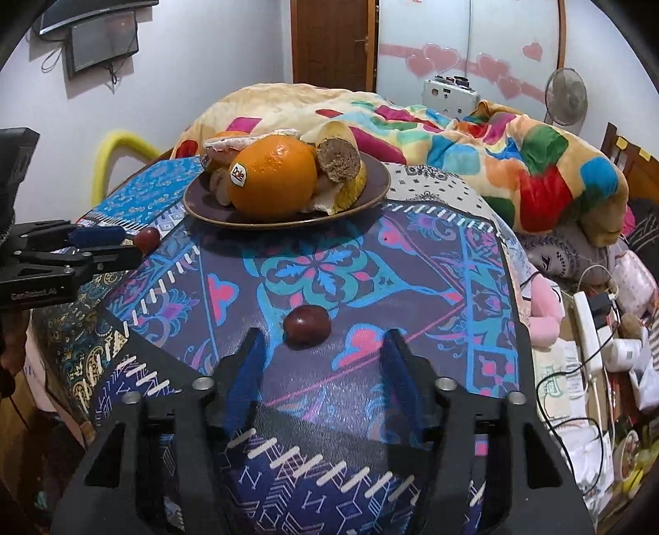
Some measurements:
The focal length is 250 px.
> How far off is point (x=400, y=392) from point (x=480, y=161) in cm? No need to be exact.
53
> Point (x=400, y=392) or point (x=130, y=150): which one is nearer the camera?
point (x=400, y=392)
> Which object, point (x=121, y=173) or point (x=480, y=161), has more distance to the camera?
point (x=121, y=173)
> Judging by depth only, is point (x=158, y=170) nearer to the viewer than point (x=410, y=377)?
Nope.
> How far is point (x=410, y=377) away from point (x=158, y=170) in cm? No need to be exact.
44
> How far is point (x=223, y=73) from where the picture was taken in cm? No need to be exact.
136
